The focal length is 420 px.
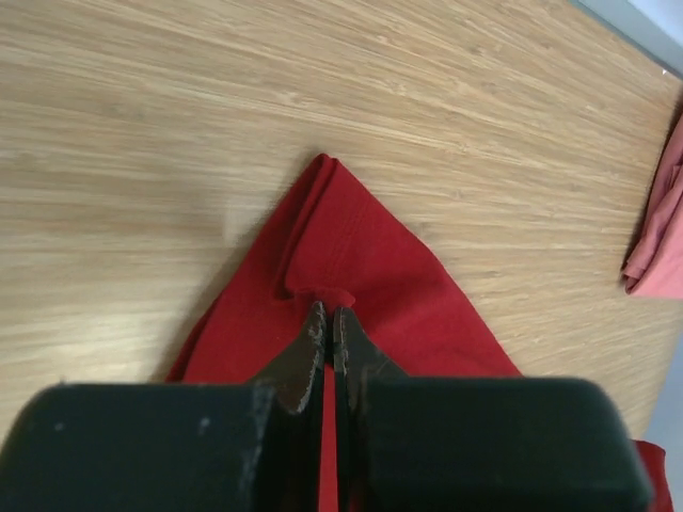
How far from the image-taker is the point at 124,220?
0.165 m

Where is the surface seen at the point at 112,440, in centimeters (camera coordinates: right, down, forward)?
(-1.7, 1.3, 3.1)

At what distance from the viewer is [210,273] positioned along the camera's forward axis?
0.191 metres

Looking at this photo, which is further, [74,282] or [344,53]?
[344,53]

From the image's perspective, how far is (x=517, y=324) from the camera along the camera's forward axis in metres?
0.356

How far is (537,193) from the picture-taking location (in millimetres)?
321

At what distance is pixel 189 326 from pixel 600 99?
0.352 m

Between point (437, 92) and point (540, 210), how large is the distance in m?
0.149

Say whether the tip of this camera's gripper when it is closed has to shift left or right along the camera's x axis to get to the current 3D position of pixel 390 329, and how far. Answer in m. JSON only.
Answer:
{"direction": "right", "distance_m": 0.030}

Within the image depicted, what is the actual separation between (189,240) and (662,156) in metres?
0.479

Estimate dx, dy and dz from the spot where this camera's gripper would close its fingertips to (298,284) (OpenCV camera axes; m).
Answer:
(-0.018, -0.006, 0.053)

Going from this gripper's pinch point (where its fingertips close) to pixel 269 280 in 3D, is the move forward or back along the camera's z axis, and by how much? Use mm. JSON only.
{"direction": "forward", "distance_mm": 50}

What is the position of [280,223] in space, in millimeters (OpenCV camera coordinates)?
(-30, -17, 200)

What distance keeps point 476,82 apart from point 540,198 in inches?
4.71

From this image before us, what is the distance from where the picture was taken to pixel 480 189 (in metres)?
0.282

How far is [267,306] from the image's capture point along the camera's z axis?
0.199 m

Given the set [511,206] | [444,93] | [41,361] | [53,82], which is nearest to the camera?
[53,82]

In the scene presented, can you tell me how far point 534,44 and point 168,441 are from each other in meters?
0.318

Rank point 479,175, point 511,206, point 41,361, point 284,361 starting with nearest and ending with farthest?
point 284,361 → point 41,361 → point 479,175 → point 511,206

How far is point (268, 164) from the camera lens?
192mm

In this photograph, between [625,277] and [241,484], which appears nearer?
[241,484]

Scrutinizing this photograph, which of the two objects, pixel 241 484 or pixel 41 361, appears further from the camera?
pixel 41 361

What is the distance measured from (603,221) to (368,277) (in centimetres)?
29.4

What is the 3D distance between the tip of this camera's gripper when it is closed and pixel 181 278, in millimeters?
76

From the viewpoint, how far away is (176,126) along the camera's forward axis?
0.166m

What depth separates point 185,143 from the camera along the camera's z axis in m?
0.170

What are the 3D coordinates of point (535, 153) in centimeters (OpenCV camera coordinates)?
(14.1, -7.7, 30.5)
